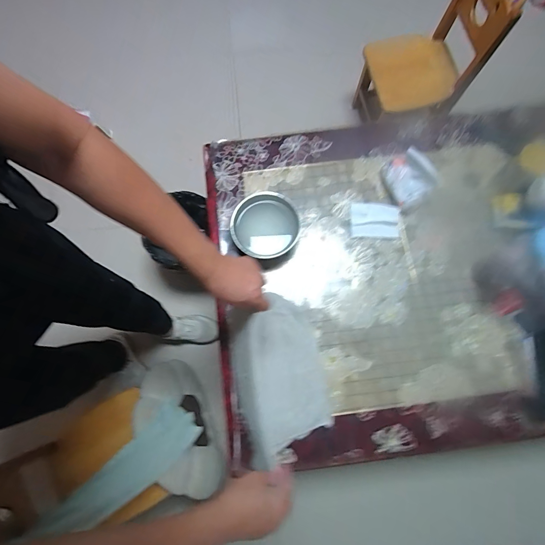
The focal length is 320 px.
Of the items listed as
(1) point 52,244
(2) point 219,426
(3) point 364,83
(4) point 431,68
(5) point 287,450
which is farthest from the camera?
(3) point 364,83

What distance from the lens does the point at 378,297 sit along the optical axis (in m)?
0.754

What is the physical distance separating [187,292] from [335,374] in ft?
2.230

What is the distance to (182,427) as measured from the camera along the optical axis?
83.7cm

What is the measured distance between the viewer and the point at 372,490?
1329mm

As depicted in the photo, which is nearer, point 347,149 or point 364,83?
point 347,149

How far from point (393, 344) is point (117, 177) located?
0.645 m

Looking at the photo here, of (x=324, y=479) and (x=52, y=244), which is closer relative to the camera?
(x=52, y=244)

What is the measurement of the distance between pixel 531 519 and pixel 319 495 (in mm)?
763

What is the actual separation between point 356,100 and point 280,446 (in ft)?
4.555

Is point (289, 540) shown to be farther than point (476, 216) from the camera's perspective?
Yes

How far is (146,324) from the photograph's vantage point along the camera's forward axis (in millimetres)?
964

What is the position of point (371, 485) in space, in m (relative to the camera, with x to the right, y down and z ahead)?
(0.417, 0.898, 1.350)

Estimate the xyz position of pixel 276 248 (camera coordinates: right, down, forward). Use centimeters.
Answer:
(1.0, -5.4, 72.8)

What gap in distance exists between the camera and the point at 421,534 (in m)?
1.175

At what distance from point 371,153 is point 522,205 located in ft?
1.256

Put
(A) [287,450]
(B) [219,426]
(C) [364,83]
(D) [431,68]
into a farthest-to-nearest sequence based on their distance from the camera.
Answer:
(C) [364,83], (D) [431,68], (B) [219,426], (A) [287,450]

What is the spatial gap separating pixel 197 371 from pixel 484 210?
100.9 cm

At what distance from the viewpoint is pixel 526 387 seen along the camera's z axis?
70.8 cm

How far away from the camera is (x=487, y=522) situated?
1179 millimetres

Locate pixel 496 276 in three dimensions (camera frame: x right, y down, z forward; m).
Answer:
(0.527, 0.009, 0.752)

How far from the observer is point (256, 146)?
0.835 m

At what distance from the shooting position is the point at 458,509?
1.230 meters
